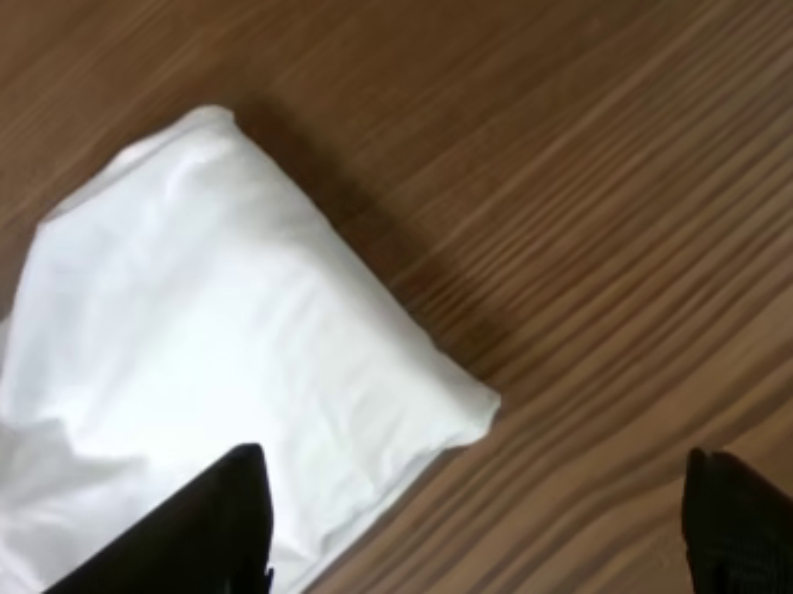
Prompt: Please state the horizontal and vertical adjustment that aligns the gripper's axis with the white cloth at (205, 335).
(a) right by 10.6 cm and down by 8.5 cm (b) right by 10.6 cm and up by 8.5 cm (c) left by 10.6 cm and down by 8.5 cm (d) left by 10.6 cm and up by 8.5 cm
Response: (c) left by 10.6 cm and down by 8.5 cm

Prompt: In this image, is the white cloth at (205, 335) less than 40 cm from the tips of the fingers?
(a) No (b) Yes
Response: (b) Yes

